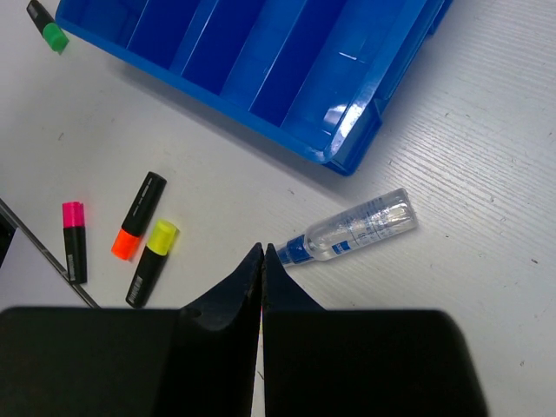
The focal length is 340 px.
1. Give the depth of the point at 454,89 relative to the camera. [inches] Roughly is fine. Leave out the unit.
11
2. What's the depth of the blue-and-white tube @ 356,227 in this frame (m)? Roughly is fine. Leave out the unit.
0.27
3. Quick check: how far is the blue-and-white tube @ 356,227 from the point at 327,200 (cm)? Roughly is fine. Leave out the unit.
5
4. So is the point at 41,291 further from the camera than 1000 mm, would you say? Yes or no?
No.
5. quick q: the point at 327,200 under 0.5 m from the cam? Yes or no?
Yes.
